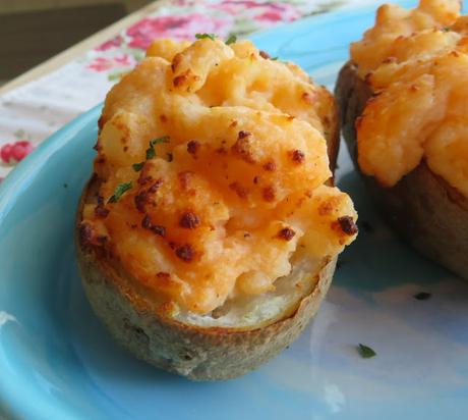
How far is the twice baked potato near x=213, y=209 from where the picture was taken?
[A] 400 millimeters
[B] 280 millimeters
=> [B] 280 millimeters
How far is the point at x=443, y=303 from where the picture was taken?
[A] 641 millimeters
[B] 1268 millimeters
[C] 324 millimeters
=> [C] 324 millimeters
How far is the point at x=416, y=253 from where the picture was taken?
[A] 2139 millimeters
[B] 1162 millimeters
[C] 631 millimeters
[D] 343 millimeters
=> [D] 343 millimeters
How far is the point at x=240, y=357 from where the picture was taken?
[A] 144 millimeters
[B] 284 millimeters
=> [B] 284 millimeters
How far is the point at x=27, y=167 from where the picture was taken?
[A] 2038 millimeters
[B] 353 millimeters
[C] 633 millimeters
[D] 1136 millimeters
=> [B] 353 millimeters
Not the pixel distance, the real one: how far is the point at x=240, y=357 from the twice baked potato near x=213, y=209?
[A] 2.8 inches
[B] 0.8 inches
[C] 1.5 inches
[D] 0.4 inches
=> [C] 1.5 inches
